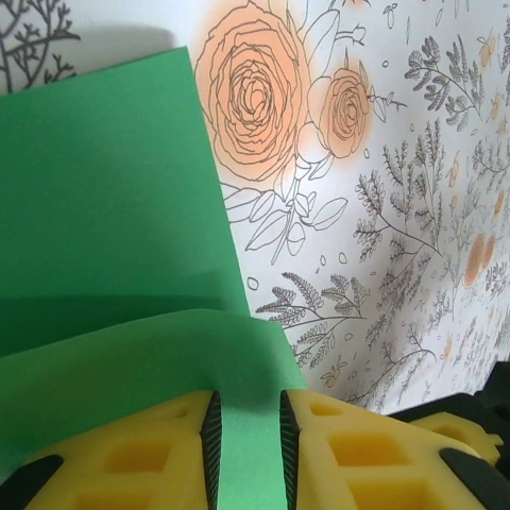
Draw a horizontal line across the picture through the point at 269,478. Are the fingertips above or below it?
above
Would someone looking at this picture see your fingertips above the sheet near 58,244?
no
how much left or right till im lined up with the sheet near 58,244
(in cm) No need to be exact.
3cm to the left
